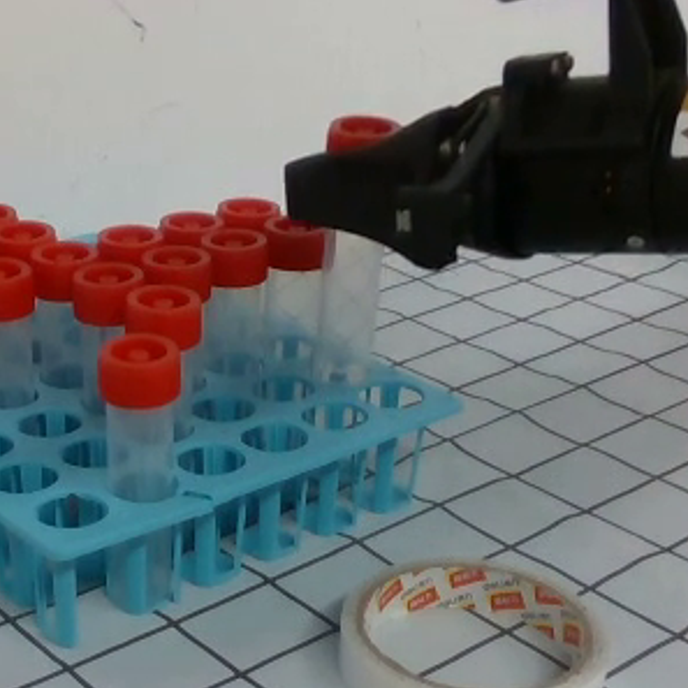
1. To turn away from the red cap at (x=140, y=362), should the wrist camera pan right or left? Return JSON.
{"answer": "right"}
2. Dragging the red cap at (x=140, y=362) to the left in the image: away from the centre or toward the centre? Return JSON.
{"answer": "away from the centre"}
